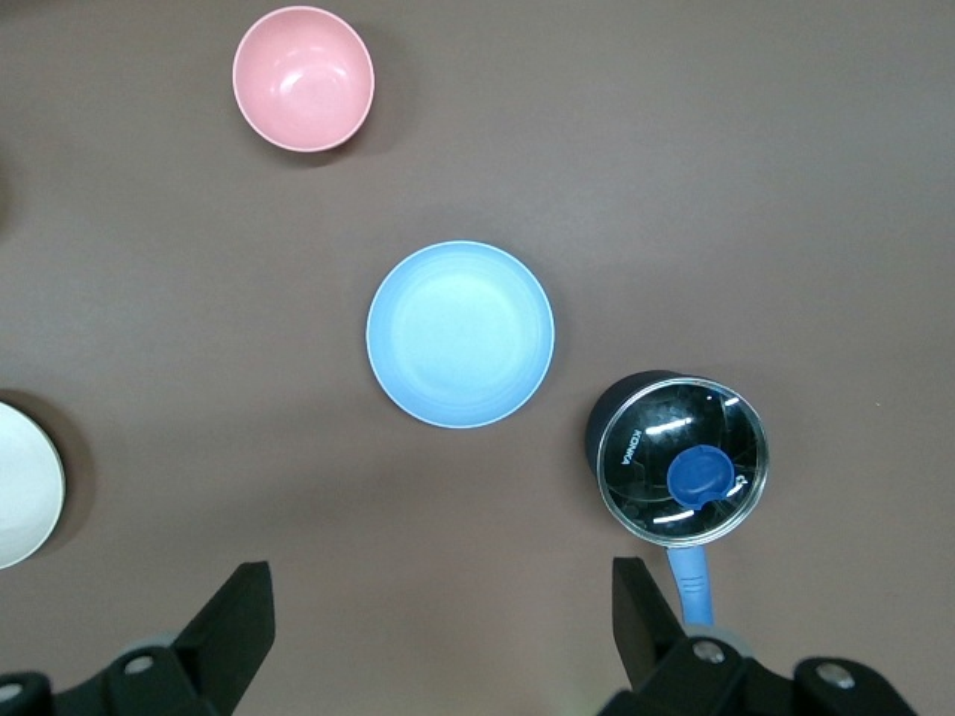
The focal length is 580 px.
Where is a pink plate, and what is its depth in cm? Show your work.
Position in the image: (303, 73)
Opposite edges: (233, 79), (373, 79)
Span in the image = 373 − 233 = 140 px
Real span ≈ 13.7 cm
Depth = focal length × real span / span in the image = 580 × 13.7 / 140 = 56.8 cm
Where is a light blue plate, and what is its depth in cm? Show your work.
Position in the image: (458, 336)
Opposite edges: (430, 246), (489, 423)
Span in the image = √((489 − 430)² + (423 − 246)²) = 187 px
Real span ≈ 20.1 cm
Depth = focal length × real span / span in the image = 580 × 20.1 / 187 = 62.3 cm
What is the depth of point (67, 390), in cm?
63.6
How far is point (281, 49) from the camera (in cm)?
58.2
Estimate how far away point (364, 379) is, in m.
0.645
